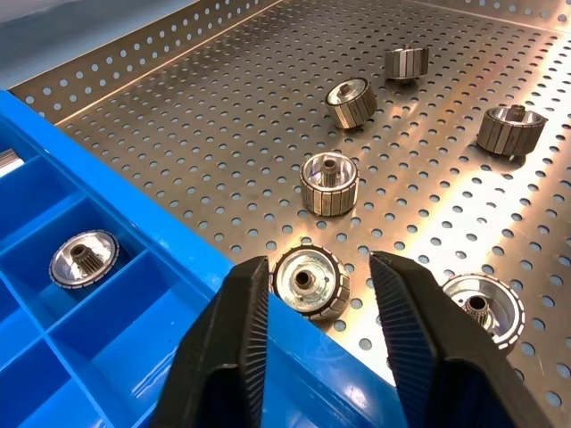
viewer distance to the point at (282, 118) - 30.1 cm
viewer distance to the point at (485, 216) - 22.8 cm
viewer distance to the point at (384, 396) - 10.0 cm
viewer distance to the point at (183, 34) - 38.2 cm
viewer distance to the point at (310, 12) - 41.2 cm
